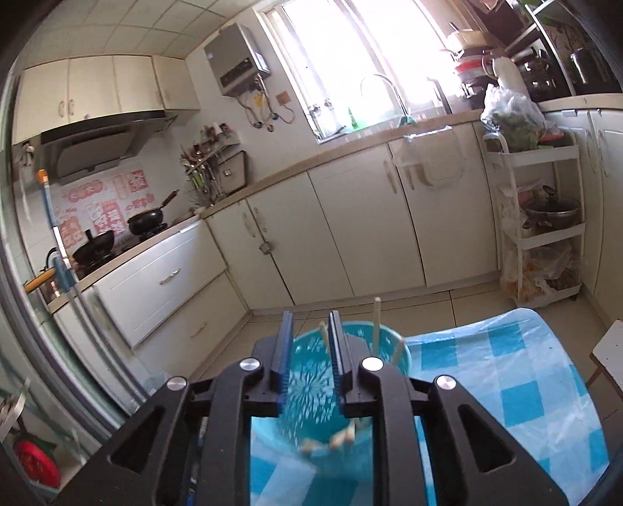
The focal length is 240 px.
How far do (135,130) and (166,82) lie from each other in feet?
1.877

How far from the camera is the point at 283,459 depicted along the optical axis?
0.767ft

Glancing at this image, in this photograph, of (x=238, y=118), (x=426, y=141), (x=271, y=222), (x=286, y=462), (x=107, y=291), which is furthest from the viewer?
(x=238, y=118)

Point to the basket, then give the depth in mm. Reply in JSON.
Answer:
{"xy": [312, 374], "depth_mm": 216}

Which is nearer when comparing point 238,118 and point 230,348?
point 230,348

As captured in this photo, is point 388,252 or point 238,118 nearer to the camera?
point 388,252

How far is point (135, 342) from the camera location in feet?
2.663

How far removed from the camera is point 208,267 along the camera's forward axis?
131.1 centimetres

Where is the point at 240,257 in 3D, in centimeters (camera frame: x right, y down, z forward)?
(-42.0, -1.5, 137.5)

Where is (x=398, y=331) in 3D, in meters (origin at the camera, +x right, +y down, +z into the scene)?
(0.383, 0.310, 0.974)

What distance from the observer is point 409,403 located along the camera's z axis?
0.057 meters

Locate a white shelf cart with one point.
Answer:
[541, 218]

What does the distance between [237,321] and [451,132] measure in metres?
1.524

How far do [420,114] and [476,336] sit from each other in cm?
139.5

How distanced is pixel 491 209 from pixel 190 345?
158.1 centimetres

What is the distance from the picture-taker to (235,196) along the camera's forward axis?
3.939ft

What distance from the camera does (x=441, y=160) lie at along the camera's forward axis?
0.691m

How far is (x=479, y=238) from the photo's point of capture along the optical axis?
85.2 centimetres

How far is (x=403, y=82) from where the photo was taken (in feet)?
3.674
